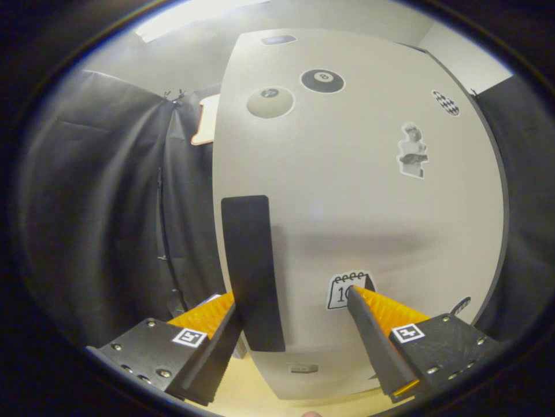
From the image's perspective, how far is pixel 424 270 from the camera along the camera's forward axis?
0.127 meters

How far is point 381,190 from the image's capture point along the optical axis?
132 mm

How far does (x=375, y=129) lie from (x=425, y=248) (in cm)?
13.0

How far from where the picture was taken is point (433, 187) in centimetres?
13.0

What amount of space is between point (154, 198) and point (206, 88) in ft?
2.221

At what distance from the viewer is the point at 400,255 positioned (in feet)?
0.425

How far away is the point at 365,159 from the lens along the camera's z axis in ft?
0.436

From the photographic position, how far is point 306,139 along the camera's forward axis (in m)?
0.133

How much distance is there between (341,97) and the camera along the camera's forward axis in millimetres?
133

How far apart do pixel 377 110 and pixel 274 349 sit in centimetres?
24.1

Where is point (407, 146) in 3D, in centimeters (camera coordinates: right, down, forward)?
(11.4, -6.7, 13.2)

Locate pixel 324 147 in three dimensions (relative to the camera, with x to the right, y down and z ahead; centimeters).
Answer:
(3.4, -5.3, 13.3)

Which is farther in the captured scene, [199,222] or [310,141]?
[199,222]

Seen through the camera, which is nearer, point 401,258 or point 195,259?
point 401,258

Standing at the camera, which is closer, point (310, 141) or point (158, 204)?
point (310, 141)

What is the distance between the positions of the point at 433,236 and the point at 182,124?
3.349 feet

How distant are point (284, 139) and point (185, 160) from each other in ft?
2.513

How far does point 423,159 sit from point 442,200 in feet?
0.160

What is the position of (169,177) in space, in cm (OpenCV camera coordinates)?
(-49.7, -16.4, 75.8)

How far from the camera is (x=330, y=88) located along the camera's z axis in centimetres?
13.3

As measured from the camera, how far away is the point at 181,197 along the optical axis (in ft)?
2.432
